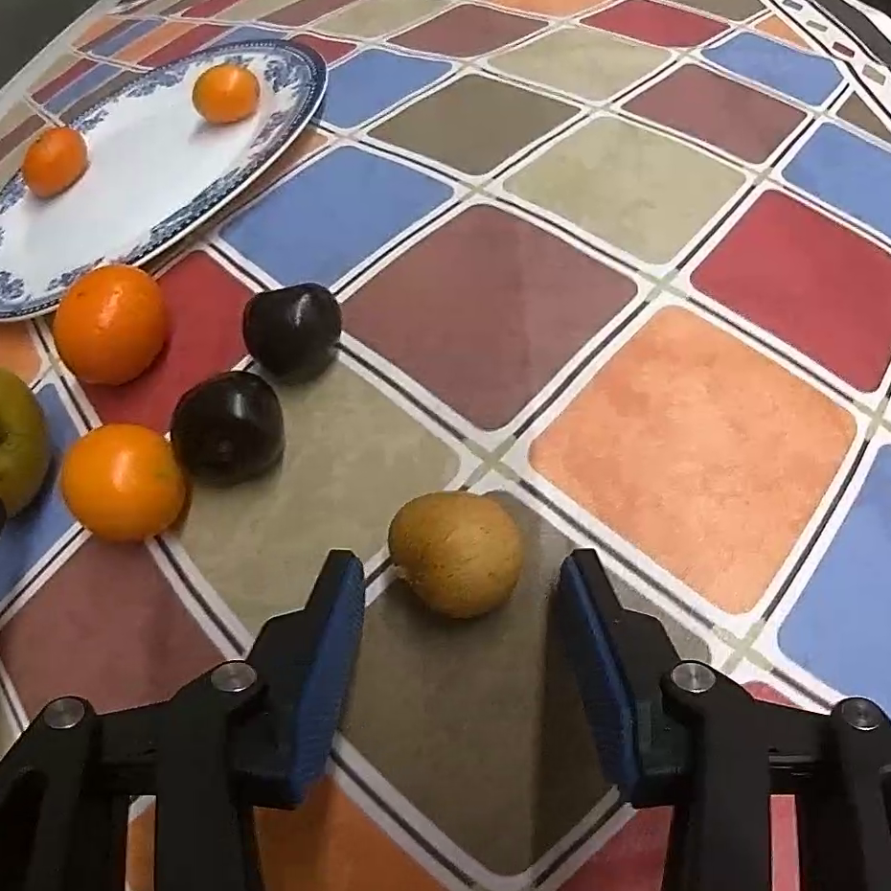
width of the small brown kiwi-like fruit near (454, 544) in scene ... 1 inch.
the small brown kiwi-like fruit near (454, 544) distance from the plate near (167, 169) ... 9 inches.
